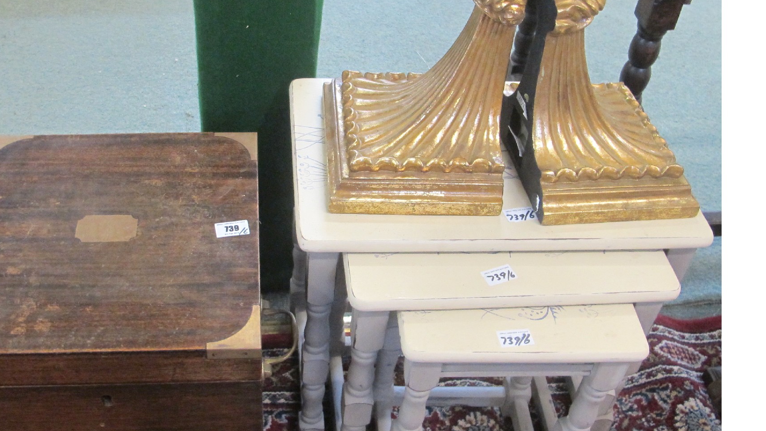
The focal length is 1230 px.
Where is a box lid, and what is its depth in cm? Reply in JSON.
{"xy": [105, 249], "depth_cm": 148.7}
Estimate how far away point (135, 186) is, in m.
1.563
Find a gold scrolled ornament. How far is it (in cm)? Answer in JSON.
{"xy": [584, 116], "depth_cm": 147.2}
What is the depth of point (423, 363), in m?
1.418
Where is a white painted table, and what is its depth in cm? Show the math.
Position in the image: (422, 237)
Opposite edges: (297, 252), (708, 226)
Span in the image = √((708 − 297)² + (252 − 226)²) = 412 px
Physical span ≈ 49.1 cm
Distance from the camera = focal length × physical span ÷ span in the image = 1230 × 49.1 ÷ 412 = 146.6 cm
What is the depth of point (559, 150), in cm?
146.4
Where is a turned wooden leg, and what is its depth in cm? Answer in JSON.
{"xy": [315, 351], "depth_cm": 161.7}
